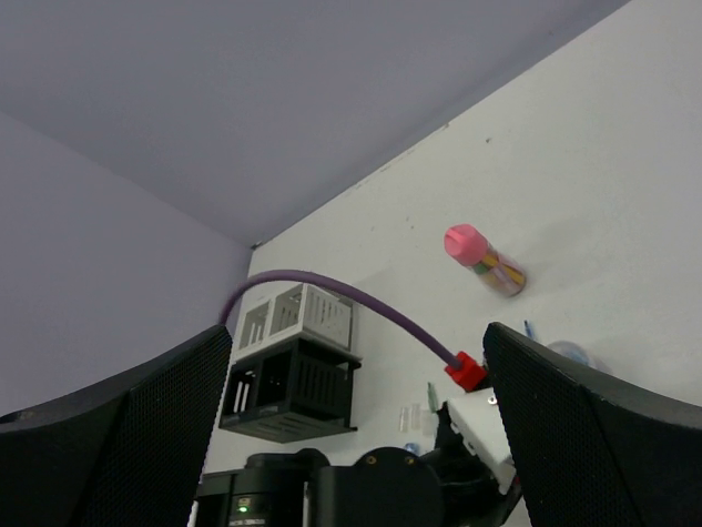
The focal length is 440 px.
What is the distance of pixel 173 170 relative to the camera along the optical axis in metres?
1.045

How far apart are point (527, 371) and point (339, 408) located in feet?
1.928

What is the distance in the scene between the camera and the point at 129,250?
103.4cm

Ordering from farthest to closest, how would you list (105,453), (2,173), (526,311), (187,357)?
(2,173)
(526,311)
(187,357)
(105,453)

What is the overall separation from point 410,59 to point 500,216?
13.52 inches

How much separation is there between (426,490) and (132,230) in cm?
101.9

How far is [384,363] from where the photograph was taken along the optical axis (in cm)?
67.3

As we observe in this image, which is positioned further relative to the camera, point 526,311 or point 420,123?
point 420,123

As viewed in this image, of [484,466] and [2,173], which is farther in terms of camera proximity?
[2,173]

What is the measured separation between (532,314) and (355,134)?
0.555 m

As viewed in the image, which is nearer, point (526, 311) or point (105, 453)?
point (105, 453)

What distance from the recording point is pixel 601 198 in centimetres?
52.7

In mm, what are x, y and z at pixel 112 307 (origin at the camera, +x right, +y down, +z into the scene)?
(-523, 98, 961)

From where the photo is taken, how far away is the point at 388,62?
2.557 feet

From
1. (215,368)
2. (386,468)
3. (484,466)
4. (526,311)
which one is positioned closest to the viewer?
(215,368)

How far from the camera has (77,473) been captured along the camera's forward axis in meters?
0.068

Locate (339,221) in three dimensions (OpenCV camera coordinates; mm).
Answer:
(-24, -92, 966)

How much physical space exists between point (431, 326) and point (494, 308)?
0.099 meters

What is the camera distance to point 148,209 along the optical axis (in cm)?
110.8

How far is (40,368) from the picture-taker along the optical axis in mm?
829

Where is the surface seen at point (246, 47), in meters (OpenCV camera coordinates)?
(-0.183, -0.381, 0.774)

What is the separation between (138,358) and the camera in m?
0.961

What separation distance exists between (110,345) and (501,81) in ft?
3.097
